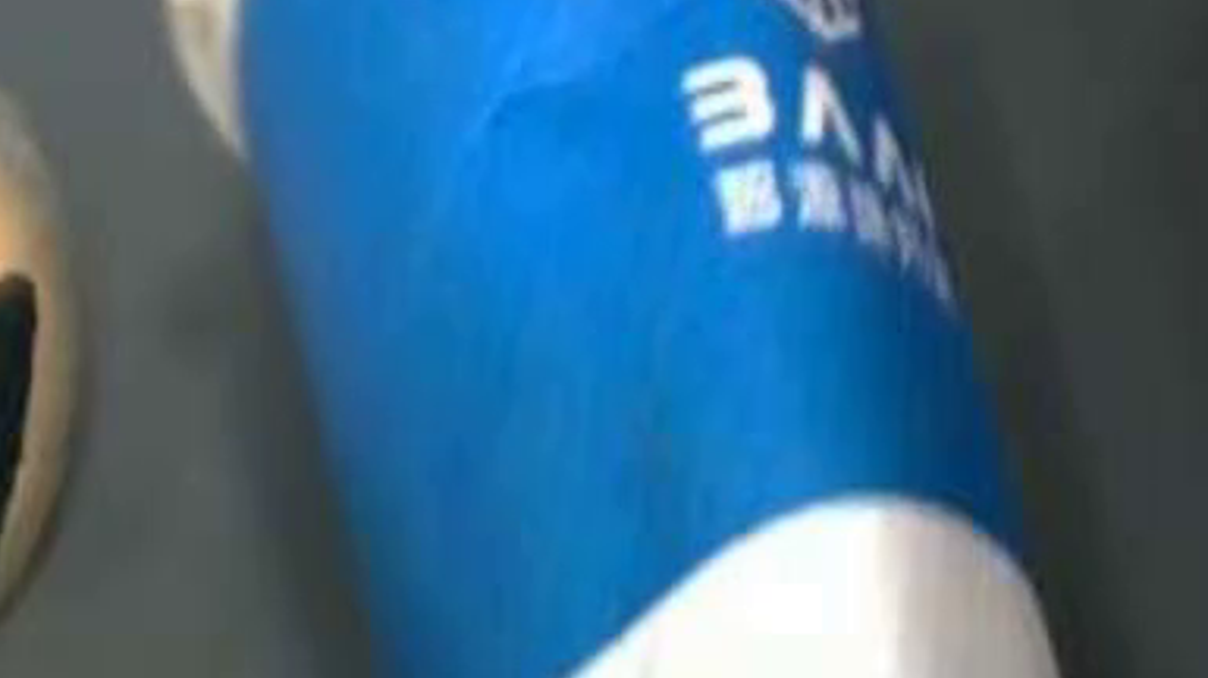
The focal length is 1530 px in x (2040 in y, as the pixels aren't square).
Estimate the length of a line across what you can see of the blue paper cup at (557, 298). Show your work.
Real size: about 6.6 cm
Edge pixels: (304, 362), (934, 205)
Apparent size = sqrt((934 - 304)^2 + (362 - 205)^2) = 649 px
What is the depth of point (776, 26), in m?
0.149
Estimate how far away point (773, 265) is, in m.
0.136
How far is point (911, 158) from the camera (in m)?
0.157
